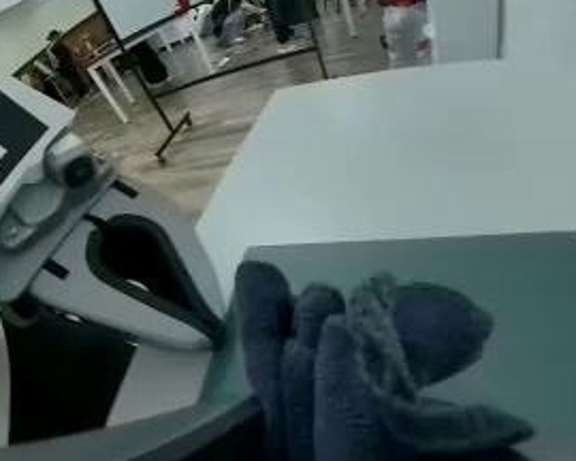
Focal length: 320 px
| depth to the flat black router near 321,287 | Flat black router not visible |
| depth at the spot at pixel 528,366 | 116 mm |
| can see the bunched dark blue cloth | Yes |
